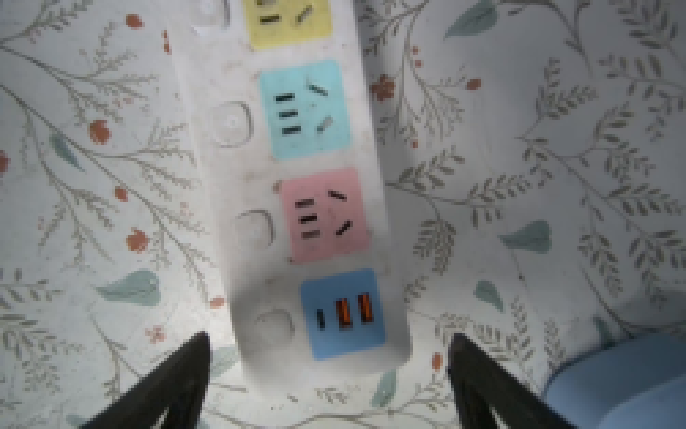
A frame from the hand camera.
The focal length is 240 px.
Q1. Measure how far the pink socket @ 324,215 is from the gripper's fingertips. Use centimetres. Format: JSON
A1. {"value_cm": 5}

